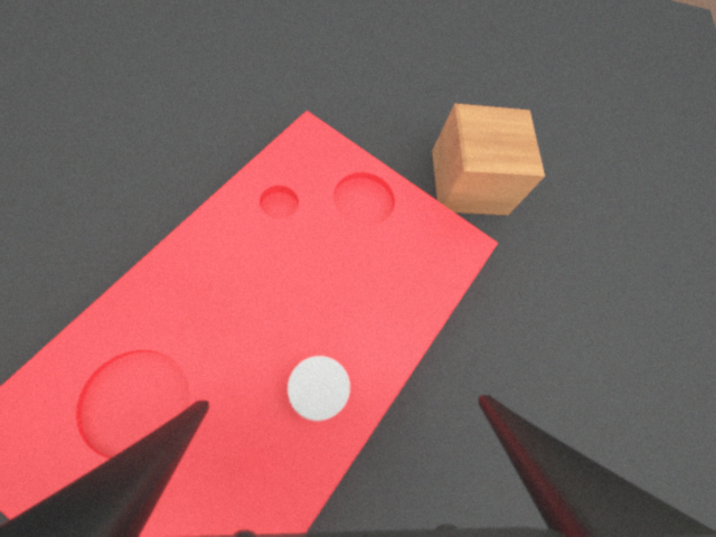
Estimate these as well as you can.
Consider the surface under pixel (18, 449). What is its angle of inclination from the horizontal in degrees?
0

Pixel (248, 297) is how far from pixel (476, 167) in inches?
5

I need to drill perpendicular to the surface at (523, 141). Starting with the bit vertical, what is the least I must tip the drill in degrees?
0

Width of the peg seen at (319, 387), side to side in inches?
1

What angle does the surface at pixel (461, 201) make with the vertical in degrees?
0

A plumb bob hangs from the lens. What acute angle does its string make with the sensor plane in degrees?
66

